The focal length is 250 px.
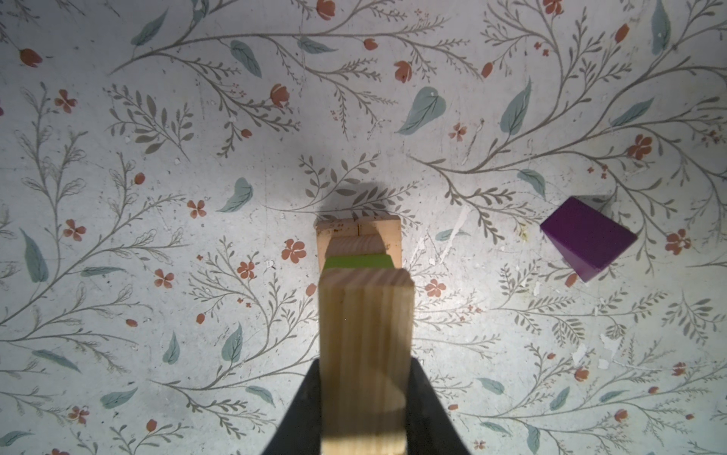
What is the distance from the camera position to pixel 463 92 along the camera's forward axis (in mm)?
162

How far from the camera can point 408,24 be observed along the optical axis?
0.502ft

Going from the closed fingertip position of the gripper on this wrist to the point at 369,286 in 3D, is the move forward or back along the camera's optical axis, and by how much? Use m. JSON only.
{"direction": "back", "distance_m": 0.018}

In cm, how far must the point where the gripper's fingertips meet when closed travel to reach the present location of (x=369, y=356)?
2.1

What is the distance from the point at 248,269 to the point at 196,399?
0.112m

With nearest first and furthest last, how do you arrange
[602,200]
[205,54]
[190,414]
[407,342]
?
[407,342] < [205,54] < [602,200] < [190,414]

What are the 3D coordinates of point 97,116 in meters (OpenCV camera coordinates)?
(-0.164, -0.064, 0.157)

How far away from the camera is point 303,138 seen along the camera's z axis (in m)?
0.164

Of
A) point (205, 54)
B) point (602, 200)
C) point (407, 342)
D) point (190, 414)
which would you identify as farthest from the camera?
point (190, 414)

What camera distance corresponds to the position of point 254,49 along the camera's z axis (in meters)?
0.153

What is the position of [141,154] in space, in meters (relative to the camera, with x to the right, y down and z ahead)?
(-0.142, -0.044, 0.162)

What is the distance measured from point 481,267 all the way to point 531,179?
0.065 metres

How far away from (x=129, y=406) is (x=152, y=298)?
91 mm

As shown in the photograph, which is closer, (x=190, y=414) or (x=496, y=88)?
(x=496, y=88)

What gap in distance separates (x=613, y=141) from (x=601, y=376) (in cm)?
17.4

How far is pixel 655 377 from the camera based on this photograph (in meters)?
0.210

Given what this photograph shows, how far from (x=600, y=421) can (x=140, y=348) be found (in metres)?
0.376

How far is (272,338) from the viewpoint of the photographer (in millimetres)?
192

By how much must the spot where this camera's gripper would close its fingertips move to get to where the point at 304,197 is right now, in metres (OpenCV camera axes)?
(-0.039, -0.070, 0.078)

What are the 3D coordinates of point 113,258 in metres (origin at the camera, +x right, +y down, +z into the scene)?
(-0.172, 0.020, 0.176)

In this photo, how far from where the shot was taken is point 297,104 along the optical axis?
160 mm

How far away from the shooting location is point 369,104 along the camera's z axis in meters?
0.161

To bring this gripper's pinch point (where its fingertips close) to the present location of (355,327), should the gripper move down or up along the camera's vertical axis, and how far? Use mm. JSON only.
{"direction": "up", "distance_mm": 23}

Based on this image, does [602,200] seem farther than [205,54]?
Yes

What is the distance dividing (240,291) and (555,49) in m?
0.255

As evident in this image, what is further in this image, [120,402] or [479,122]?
[120,402]

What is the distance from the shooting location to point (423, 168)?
0.559ft
